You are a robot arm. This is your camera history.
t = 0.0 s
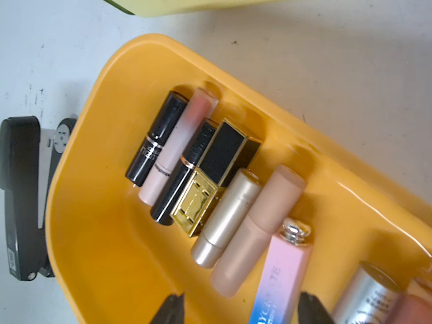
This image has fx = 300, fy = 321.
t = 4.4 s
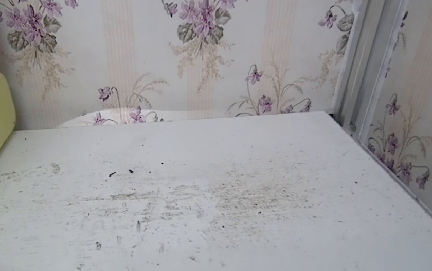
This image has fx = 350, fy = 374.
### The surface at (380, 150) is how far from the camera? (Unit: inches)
about 20.3 inches

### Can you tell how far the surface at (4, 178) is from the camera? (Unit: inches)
about 13.5 inches

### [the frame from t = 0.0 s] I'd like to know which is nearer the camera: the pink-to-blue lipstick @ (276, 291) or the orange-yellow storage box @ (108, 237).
the pink-to-blue lipstick

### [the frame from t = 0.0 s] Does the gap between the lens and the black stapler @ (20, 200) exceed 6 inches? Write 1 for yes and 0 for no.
1

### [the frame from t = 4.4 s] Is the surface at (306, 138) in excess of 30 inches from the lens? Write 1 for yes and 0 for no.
0

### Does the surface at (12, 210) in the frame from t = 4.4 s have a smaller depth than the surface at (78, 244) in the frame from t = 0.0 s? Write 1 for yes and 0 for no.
0

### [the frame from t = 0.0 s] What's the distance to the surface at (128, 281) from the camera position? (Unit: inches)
about 8.9 inches

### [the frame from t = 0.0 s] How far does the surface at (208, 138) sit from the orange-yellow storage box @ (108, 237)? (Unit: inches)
about 4.6 inches

